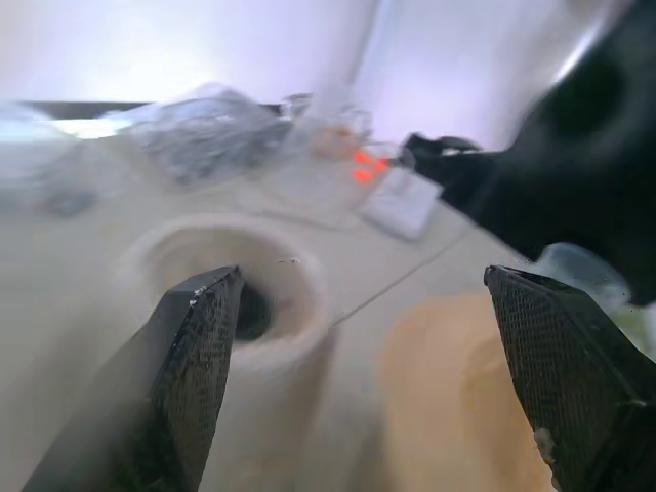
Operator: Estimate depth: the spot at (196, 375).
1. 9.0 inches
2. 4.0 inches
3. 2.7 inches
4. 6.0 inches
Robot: 3
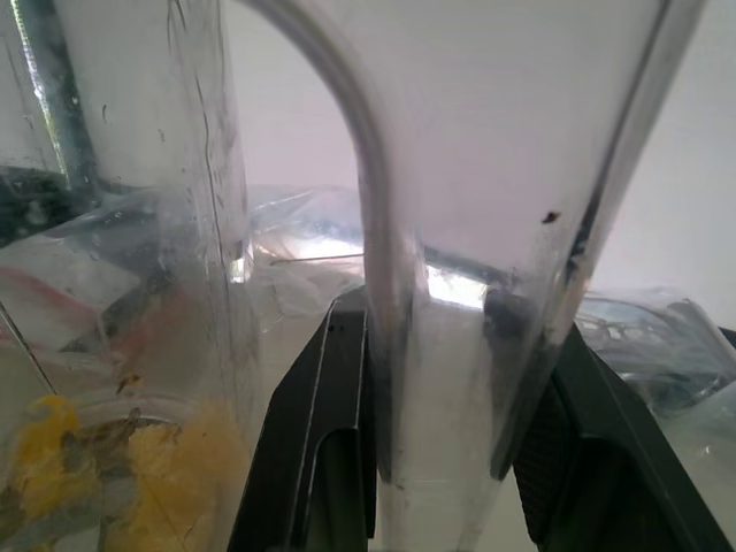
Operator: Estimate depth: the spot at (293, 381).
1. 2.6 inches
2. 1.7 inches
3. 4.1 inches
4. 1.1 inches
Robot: 1
